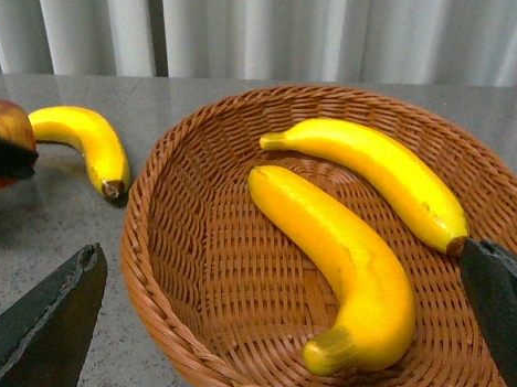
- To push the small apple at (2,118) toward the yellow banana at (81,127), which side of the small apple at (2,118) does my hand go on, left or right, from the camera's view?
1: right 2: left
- 2
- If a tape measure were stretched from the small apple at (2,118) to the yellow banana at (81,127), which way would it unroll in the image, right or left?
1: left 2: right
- 2
